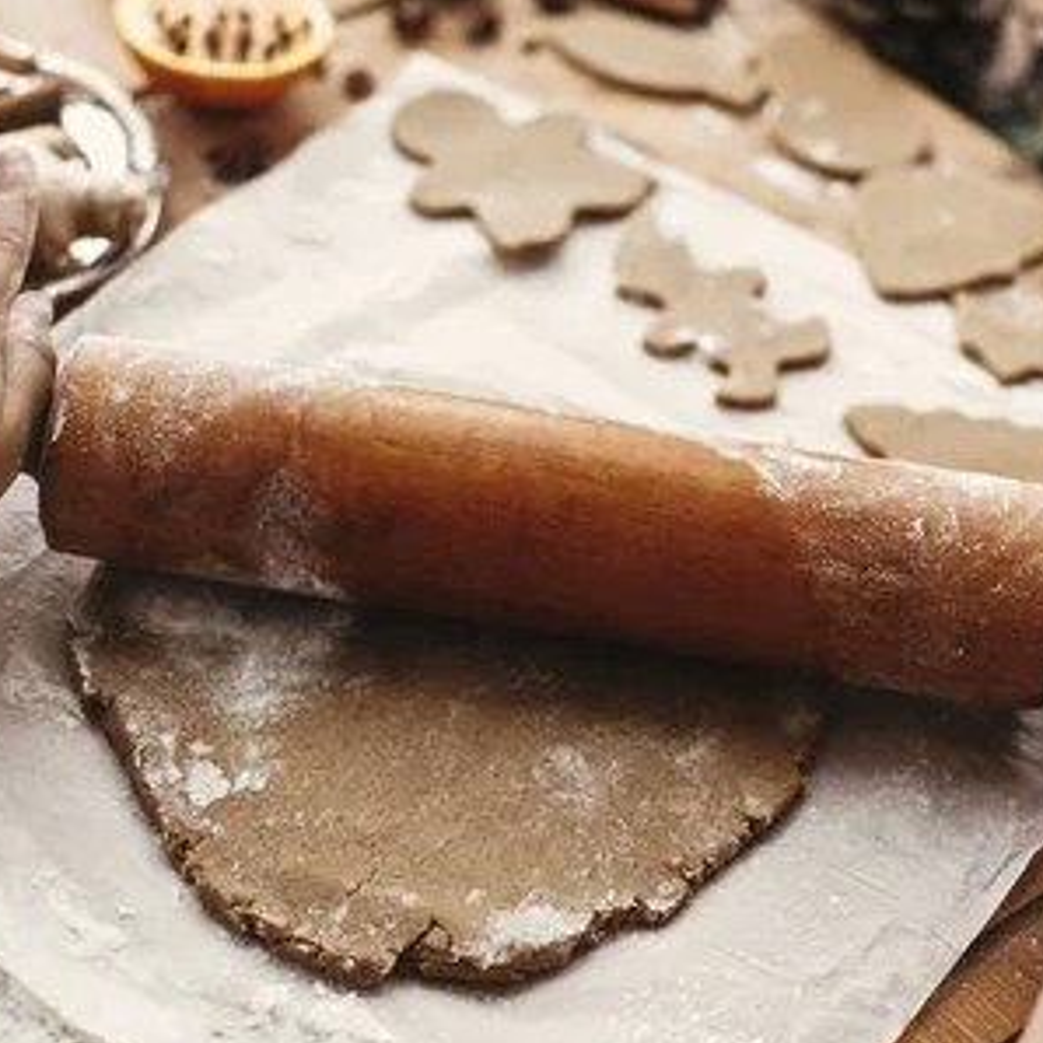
Tell me how far into the scene the raw dough at (432,775) sits, measured from the camera. Report lengths in millimetres.
Looks like 708mm.

